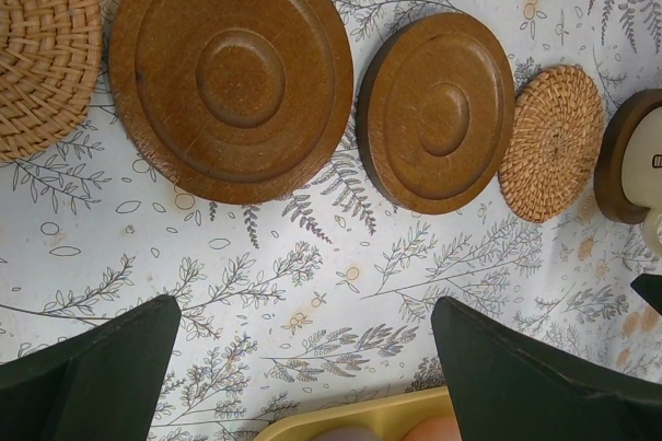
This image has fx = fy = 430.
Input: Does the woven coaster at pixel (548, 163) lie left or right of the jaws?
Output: Right, that's it.
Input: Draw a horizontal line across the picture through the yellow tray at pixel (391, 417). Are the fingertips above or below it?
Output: The fingertips appear above the yellow tray at pixel (391, 417) in the picture.
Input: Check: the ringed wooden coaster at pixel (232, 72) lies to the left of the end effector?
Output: Yes.
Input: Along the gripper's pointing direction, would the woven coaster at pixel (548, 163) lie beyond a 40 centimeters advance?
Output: No.
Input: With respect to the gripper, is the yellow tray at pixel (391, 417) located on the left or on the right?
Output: Should be right.
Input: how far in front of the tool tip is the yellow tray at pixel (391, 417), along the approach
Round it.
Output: 2 centimeters along the approach axis.
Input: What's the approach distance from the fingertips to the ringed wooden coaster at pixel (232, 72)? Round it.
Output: I'd say 10 centimeters.
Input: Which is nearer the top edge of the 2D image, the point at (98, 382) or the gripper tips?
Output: The gripper tips are nearer the top of the 2D image than the point at (98, 382).
